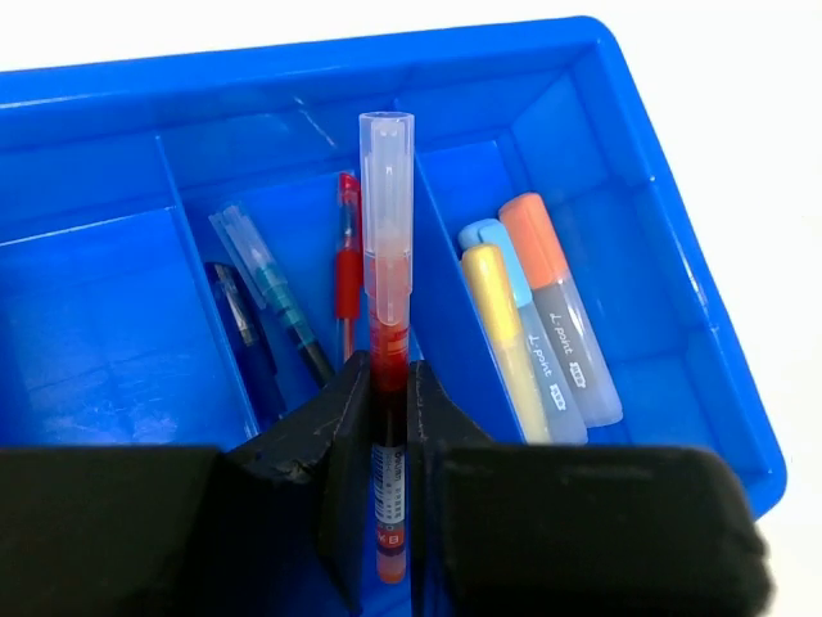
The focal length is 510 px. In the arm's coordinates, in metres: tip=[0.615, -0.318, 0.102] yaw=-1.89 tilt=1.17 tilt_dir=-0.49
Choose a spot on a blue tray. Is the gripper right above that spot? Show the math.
Blue tray: at (121, 153)
Spot straight below the gripper: (335, 391)
Error right in the image ≈ -0.081 m
Error up in the image ≈ 0.065 m
Image right, in the arm's axes = (cos(yaw), sin(yaw)) = (cos(-1.89), sin(-1.89)) = (-0.314, -0.949)
Image up, in the arm's axes = (-sin(yaw), cos(yaw)) = (0.949, -0.314)
Move = error right * image right + error up * image up = -0.081 * (-0.314, -0.949) + 0.065 * (0.949, -0.314) = (0.087, 0.056) m
Target = tip + move = (0.615, -0.318) + (0.087, 0.056) = (0.702, -0.262) m
Length of the move = sqrt(0.087^2 + 0.056^2) = 0.103 m
Lined up (within 0.02 m)? 0.103 >= 0.02, so no
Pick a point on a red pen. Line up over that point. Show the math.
Red pen: at (387, 131)
Spot straight below the gripper: (335, 391)
Error right in the image ≈ -0.021 m, after correcting for the viewing angle (in raw pixels, the point is right of the landing spot)
Error up in the image ≈ 0.038 m
Image right, in the arm's axes = (cos(yaw), sin(yaw)) = (cos(-1.89), sin(-1.89)) = (-0.314, -0.949)
Image up, in the arm's axes = (-sin(yaw), cos(yaw)) = (0.949, -0.314)
Move = error right * image right + error up * image up = -0.021 * (-0.314, -0.949) + 0.038 * (0.949, -0.314) = (0.043, 0.008) m
Target = tip + move = (0.615, -0.318) + (0.043, 0.008) = (0.658, -0.310) m
Length of the move = sqrt(0.043^2 + 0.008^2) = 0.044 m
Already lined up (within 0.02 m)? 0.044 >= 0.02, so no
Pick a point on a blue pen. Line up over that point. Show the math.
Blue pen: at (567, 424)
Spot straight below the gripper: (335, 391)
Error right in the image ≈ 0.106 m
Error up in the image ≈ -0.012 m
Image right, in the arm's axes = (cos(yaw), sin(yaw)) = (cos(-1.89), sin(-1.89)) = (-0.314, -0.949)
Image up, in the arm's axes = (-sin(yaw), cos(yaw)) = (0.949, -0.314)
Move = error right * image right + error up * image up = 0.106 * (-0.314, -0.949) + (-0.012) * (0.949, -0.314) = (-0.045, -0.097) m
Target = tip + move = (0.615, -0.318) + (-0.045, -0.097) = (0.570, -0.415) m
Length of the move = sqrt((-0.045)^2 + (-0.097)^2) = 0.107 m
Already lined up (within 0.02 m)? 0.107 >= 0.02, so no
